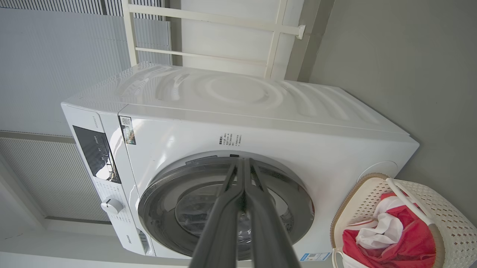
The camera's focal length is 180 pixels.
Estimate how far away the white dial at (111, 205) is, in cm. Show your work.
Physical size ≈ 5.7 cm
Opposite edges: (104, 199), (118, 212)
Size in the image = √((118 - 104)² + (212 - 199)²) = 19 px
Distance from the camera = focal length × physical size / size in the image = 180 × 5.7 / 19 = 54.0 cm
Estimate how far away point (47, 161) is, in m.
1.516
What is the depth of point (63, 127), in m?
1.402
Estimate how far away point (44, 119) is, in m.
1.372
